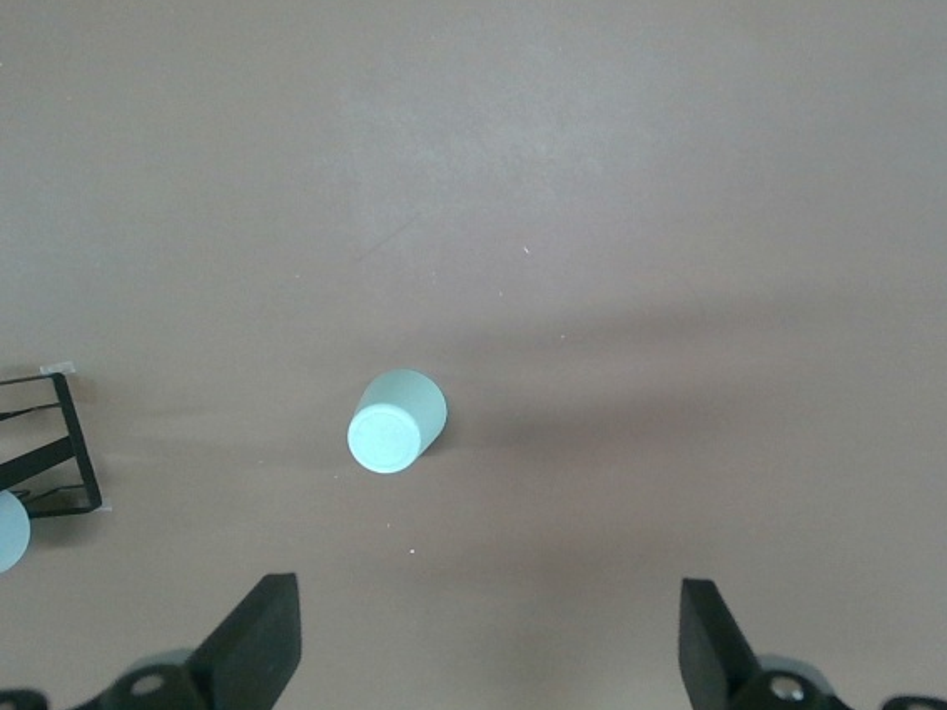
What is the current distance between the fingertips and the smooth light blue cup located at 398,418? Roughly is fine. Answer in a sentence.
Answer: From the fingertips, the distance to the smooth light blue cup located at 398,418 comes to 13 in.
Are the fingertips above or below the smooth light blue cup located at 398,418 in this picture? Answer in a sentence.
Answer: The fingertips appear below the smooth light blue cup located at 398,418 in the picture.
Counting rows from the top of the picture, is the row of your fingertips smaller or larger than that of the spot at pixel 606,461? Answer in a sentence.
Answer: The row number is larger for the fingertips.
